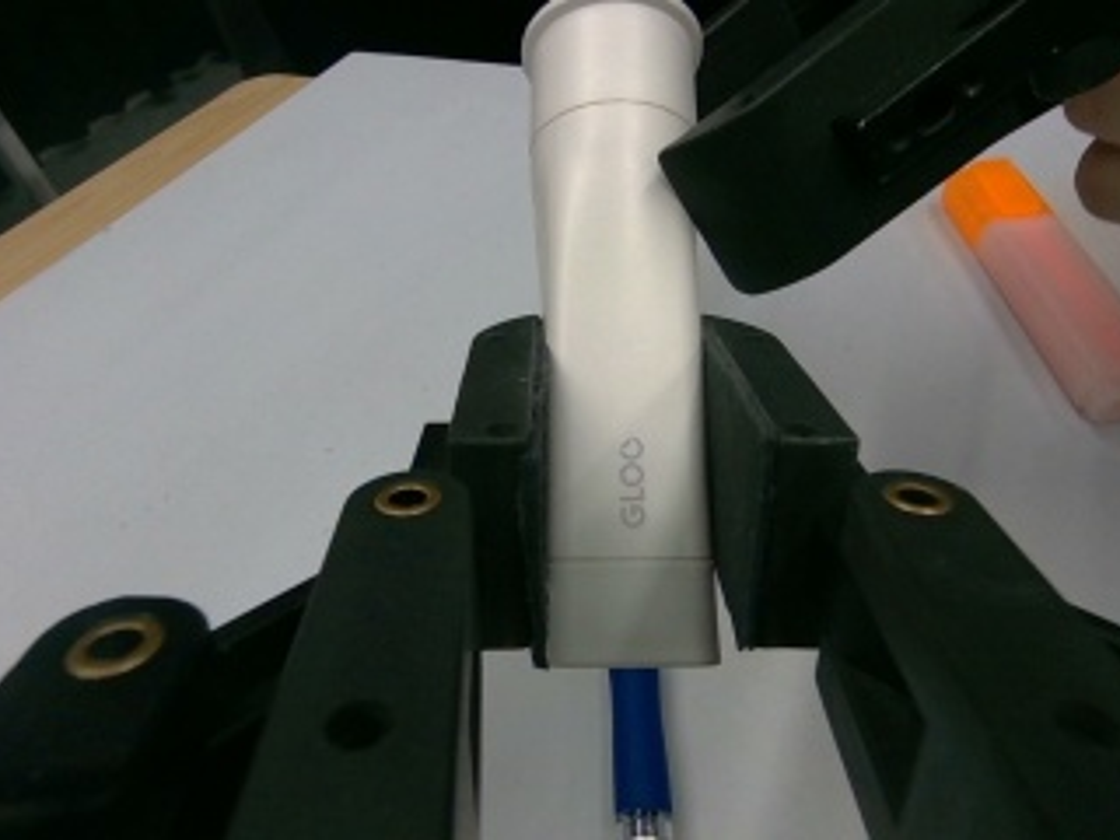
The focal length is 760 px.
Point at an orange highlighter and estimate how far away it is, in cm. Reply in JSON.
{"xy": [1062, 292], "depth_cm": 22.8}
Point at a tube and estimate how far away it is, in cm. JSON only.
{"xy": [621, 351], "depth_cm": 9.1}
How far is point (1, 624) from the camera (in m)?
0.213
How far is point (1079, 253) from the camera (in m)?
0.239
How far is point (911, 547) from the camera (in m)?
0.068
